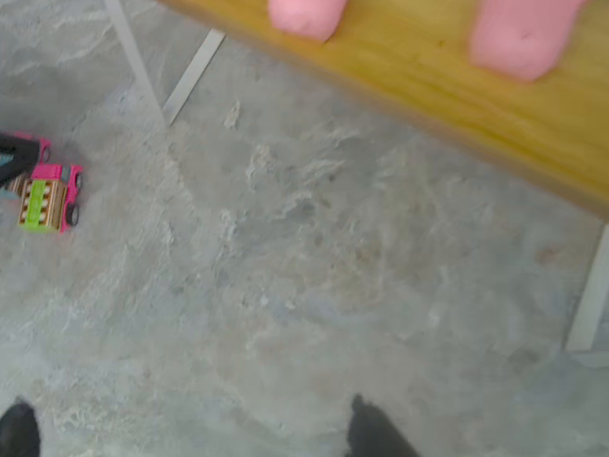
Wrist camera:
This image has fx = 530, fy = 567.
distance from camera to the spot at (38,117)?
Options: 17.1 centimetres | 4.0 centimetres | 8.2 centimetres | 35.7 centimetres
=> 35.7 centimetres
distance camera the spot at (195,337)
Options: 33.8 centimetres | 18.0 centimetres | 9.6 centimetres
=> 33.8 centimetres
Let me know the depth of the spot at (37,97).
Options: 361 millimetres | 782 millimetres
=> 361 millimetres
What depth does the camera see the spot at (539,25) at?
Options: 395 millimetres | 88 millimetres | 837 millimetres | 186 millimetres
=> 186 millimetres
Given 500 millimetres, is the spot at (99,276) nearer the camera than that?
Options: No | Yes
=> Yes
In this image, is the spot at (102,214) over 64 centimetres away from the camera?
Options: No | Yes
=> No
